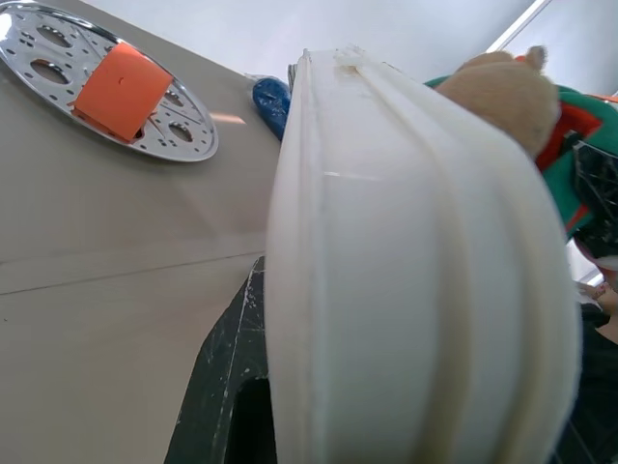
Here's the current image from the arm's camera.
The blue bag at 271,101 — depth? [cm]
65.3 cm.
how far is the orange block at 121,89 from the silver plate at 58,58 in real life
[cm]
Estimated: 9.0 cm.
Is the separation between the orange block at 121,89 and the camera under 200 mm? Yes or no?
No
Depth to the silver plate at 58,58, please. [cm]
The silver plate at 58,58 sits about 36.7 cm away.
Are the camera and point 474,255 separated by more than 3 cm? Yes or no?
Yes
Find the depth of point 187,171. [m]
I'd say 0.409 m.
